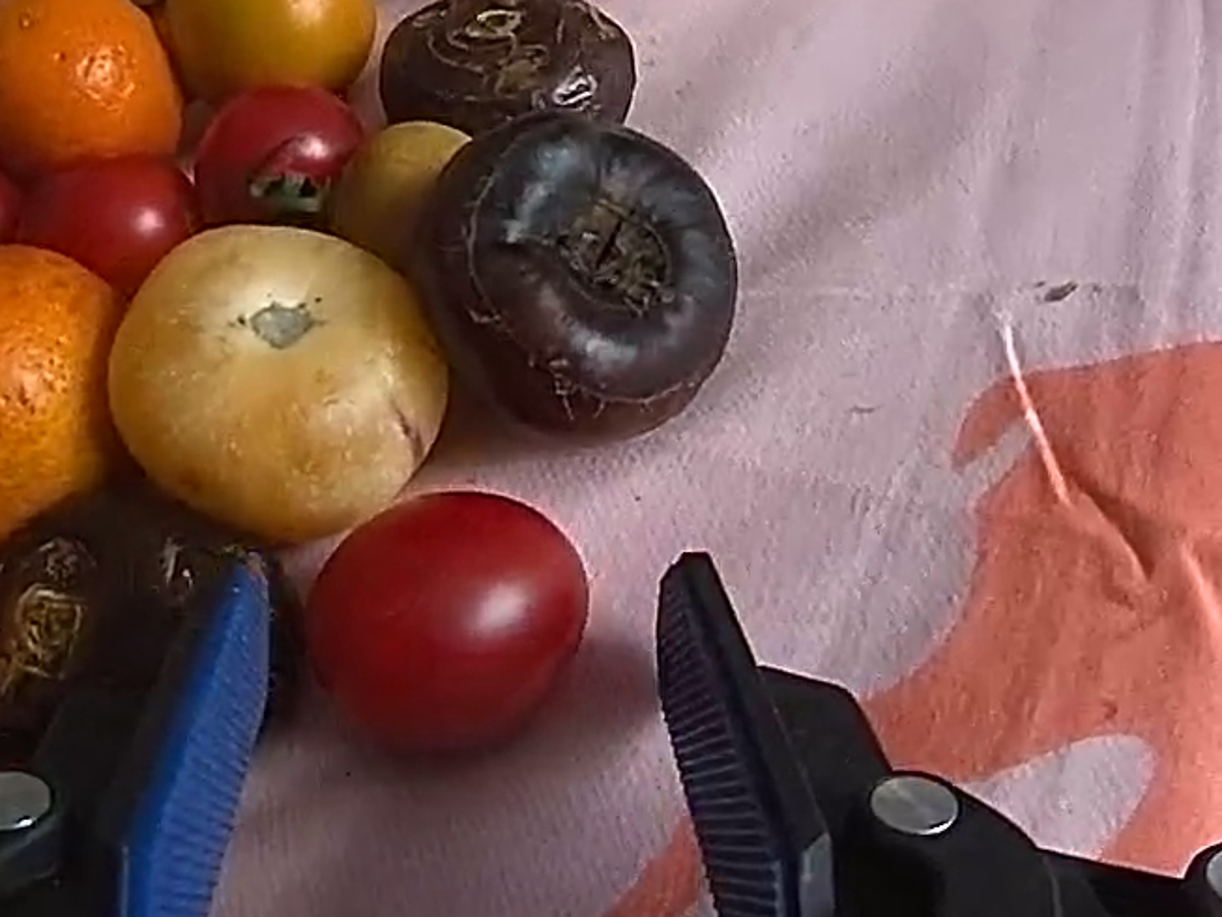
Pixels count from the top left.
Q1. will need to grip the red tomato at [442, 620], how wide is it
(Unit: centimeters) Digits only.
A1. 3.1

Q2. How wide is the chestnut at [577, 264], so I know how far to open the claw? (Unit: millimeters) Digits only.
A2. 41

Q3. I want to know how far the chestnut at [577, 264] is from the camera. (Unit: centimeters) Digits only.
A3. 13.8

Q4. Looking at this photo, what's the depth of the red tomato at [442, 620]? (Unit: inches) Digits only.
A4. 4.6

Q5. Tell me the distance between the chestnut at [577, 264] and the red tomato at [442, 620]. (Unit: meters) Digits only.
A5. 0.046

